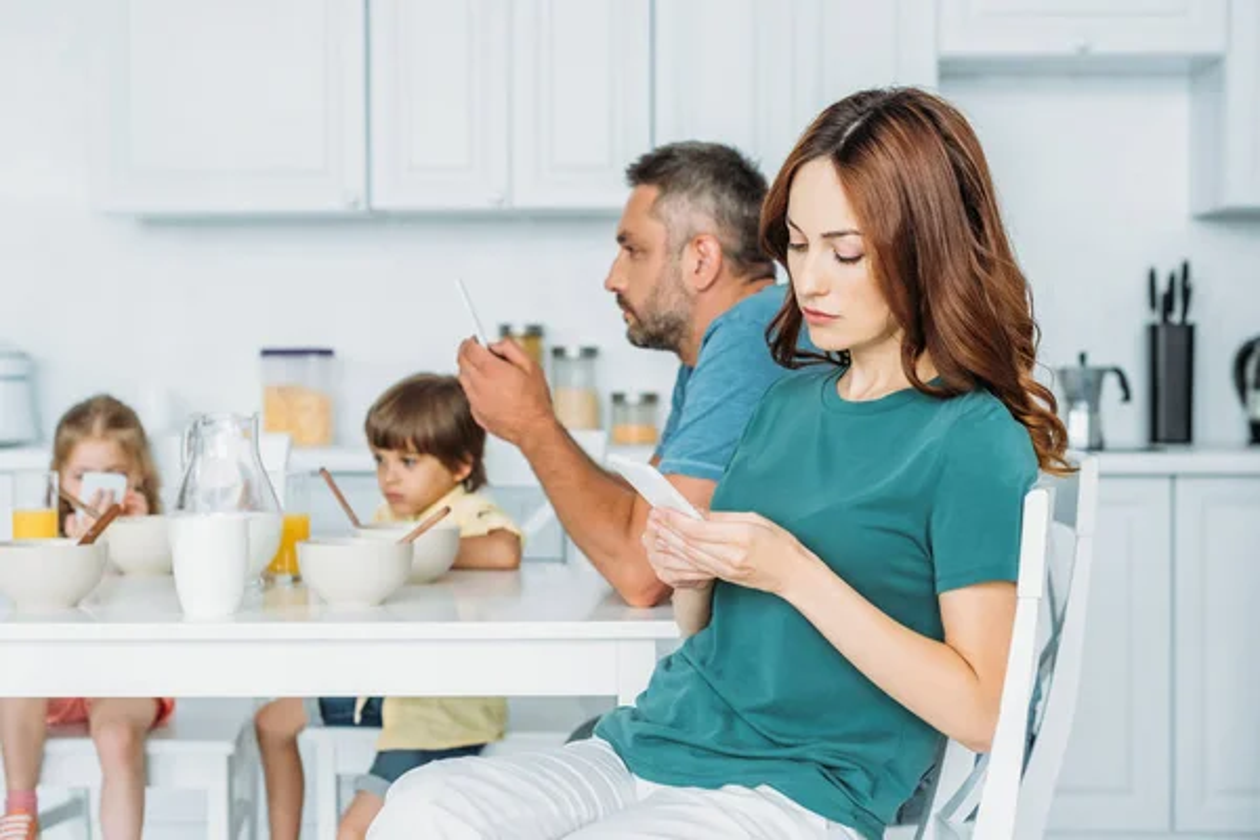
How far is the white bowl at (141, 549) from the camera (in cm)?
202.7
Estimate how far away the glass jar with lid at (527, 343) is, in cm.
377.3
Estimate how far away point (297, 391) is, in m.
3.736
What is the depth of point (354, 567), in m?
1.738
